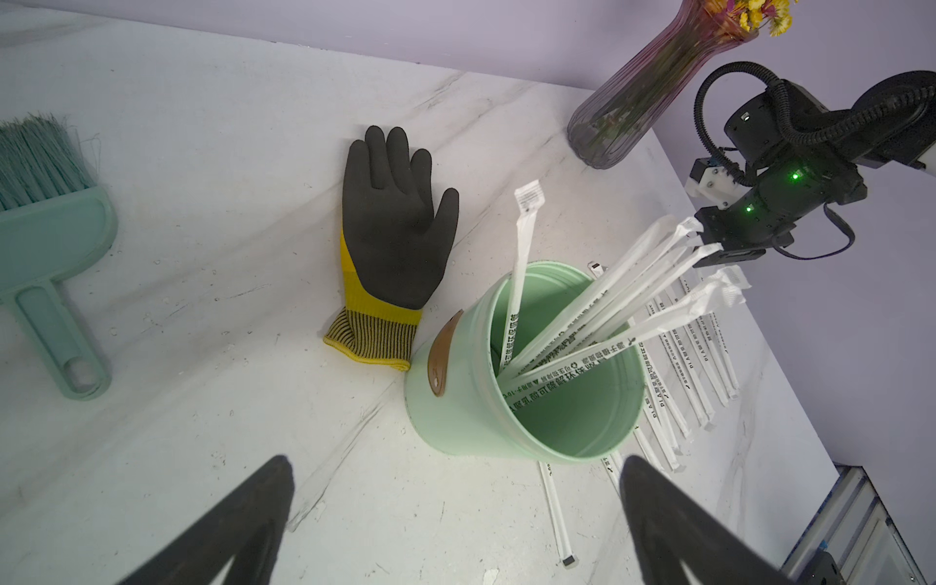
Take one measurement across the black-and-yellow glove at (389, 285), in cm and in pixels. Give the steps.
True size ≈ 22.6 cm
Edge pixels: (380, 364), (408, 141)
Apparent size = √((408 − 380)² + (364 − 141)²) = 225 px
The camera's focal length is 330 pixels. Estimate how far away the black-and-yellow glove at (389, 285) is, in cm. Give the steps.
Distance from the camera = focal length × true size / apparent size = 330 × 22.6 / 225 = 33.1 cm
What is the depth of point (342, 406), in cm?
26.6
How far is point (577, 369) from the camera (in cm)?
21.5
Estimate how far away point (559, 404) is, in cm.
25.1
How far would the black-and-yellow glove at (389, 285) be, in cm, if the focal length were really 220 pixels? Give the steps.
Distance from the camera = focal length × true size / apparent size = 220 × 22.6 / 225 = 22.1 cm
